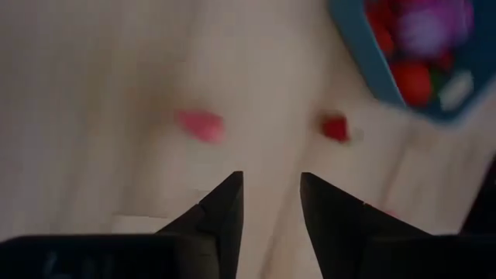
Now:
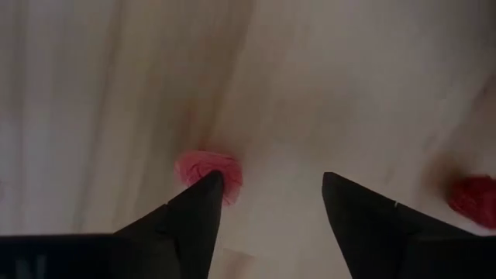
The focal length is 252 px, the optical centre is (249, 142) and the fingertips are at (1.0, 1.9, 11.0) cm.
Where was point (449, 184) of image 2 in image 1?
[321, 121]
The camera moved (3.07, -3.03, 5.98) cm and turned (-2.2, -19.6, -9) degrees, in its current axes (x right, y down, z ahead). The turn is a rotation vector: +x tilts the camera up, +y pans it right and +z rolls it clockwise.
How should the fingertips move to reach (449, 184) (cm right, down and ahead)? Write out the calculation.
In image 1: (321, 121)
Lens distortion: small
Without the rotation = (321, 121) rotated by (2.2, 19.6, 9) degrees = (433, 128)
Parallax in y = 128 - 184 = -56 px
Pixels from centre = 128 - 142 = -14 px
Depth = (focal length * move down - pixels from centre * move ahead) / parallax = (252 * (-3.03) - (-14) * 5.98) / (-56) = (-763.56 - (-83.72)) / (-56) = -679.84 / (-56) = 12.1 cm
Right of the camera ≈ 9.8 cm
Down from the camera ≈ 2.0 cm
Offset = (right, down, depth) - fingertips = (9.8, 2.0, 12.1) - (1.0, 1.9, 11.0) = (8.8, 0.1, 1.1) cm
Between the fingers? no
